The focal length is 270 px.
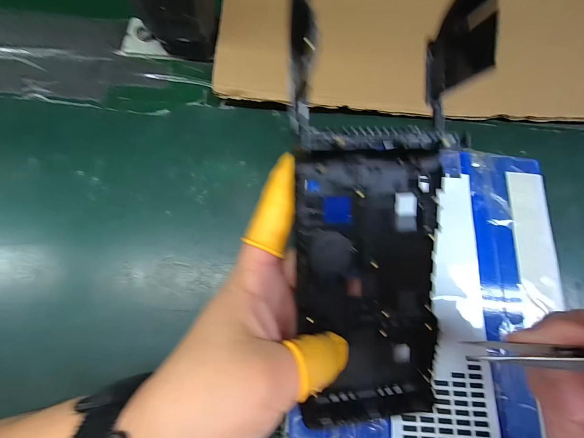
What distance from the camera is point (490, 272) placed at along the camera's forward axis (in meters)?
0.20

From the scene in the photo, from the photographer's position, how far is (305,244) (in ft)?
0.44

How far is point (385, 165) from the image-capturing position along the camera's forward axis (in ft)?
0.44

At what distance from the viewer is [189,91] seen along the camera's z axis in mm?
239

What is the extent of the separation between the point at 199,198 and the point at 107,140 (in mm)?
94

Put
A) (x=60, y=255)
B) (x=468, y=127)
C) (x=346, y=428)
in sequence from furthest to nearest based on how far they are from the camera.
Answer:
(x=468, y=127), (x=60, y=255), (x=346, y=428)

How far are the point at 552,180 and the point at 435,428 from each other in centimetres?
21.8

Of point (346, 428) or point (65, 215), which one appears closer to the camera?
point (346, 428)

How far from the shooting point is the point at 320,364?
112 mm

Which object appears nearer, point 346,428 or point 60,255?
point 346,428

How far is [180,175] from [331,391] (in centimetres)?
18.3

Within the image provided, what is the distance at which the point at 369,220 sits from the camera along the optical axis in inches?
5.39

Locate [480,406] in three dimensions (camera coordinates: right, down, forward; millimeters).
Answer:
(118, 118, 171)

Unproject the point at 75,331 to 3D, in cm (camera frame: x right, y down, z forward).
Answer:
(-14.5, 7.5, 18.6)

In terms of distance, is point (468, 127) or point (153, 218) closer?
point (153, 218)

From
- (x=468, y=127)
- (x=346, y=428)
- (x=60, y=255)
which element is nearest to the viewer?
(x=346, y=428)

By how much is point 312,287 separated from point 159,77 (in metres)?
0.23

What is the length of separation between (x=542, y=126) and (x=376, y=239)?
0.23 meters

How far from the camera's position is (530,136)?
23.8 centimetres

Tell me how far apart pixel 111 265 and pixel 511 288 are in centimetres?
28.9

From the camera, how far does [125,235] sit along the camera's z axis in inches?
8.11

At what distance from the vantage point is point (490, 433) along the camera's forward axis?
6.56 inches

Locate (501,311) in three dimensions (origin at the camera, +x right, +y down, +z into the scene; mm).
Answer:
(146, 64, 190)
